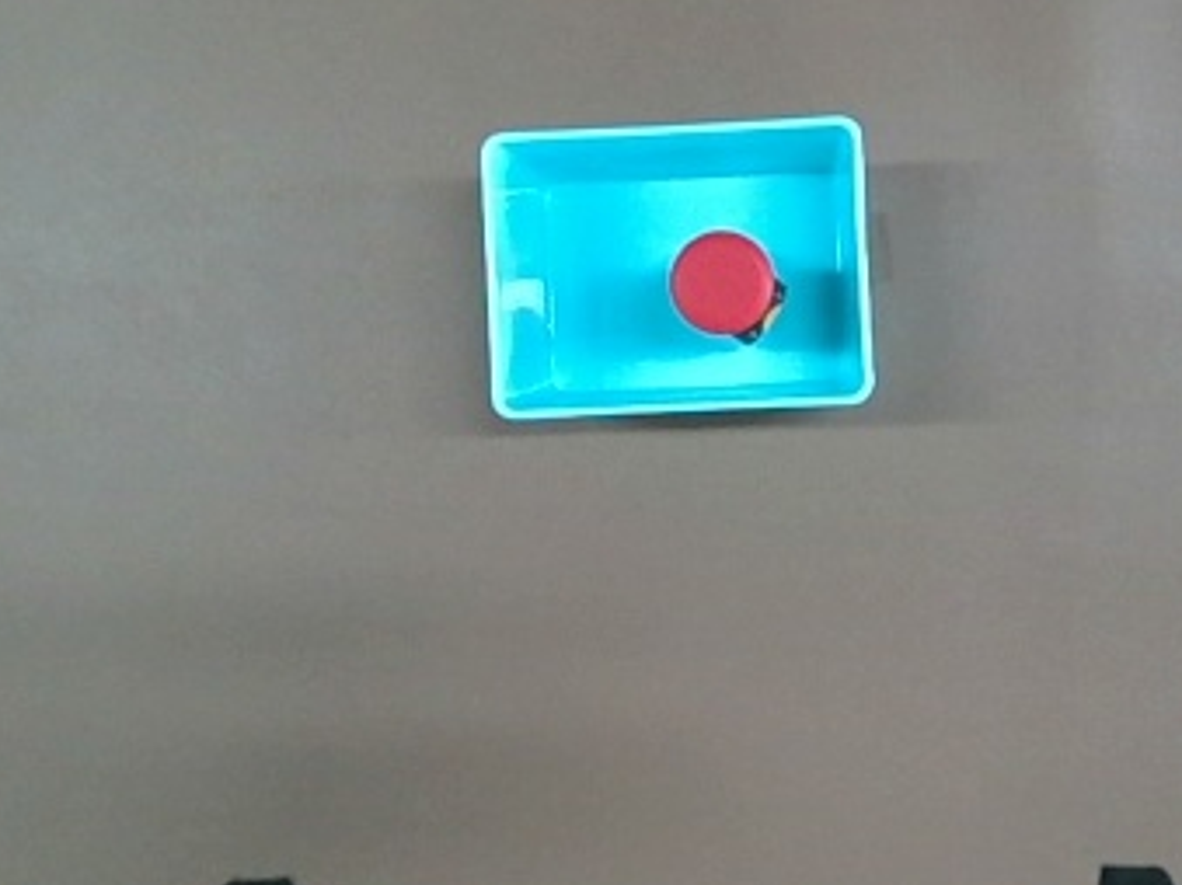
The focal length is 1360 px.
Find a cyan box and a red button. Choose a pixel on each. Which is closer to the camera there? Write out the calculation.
Cyan box: pixel (573, 276), depth ≈ 57.8 cm
Red button: pixel (723, 283), depth ≈ 49.9 cm
Comparison: 49.9 < 57.8
Answer: red button
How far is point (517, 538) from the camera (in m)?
0.579
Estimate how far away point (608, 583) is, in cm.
57.8
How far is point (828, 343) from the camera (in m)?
0.576
